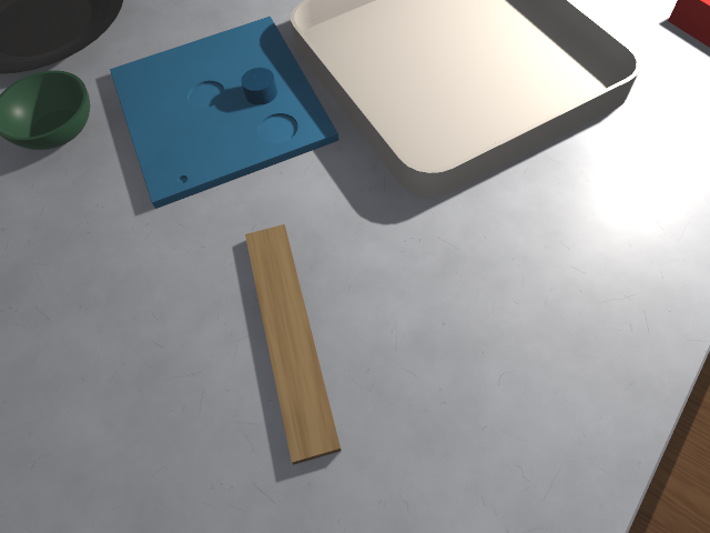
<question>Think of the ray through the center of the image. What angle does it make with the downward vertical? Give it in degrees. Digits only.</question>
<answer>30</answer>
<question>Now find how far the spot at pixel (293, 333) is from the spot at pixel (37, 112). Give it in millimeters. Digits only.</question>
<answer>364</answer>
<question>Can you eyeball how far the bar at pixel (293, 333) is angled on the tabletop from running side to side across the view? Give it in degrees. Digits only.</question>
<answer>75</answer>
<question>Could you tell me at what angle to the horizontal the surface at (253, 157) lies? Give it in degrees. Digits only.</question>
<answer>1</answer>
